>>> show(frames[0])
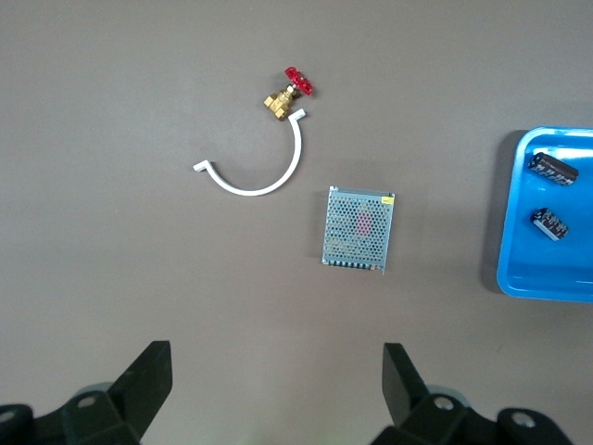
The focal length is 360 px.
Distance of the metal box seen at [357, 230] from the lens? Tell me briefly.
About 56.2 centimeters from the camera.

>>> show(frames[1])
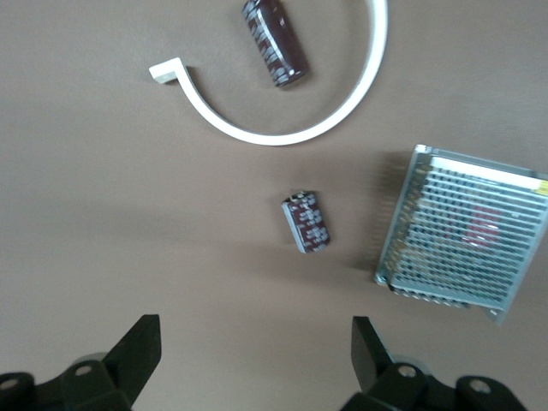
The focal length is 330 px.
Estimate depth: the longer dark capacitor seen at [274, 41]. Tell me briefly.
Around 24.2 centimeters.

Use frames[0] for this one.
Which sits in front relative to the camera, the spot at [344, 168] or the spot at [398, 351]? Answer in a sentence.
The spot at [398, 351] is the nearer one.

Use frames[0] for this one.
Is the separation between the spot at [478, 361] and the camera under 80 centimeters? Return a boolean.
true

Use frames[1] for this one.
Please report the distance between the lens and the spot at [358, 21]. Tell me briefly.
25.7 centimeters from the camera.

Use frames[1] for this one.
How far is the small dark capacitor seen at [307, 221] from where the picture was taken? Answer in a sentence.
The camera is 27.4 centimeters from the small dark capacitor seen at [307, 221].

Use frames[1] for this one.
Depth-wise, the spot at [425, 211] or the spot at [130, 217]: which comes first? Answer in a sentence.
The spot at [425, 211] sits closer.

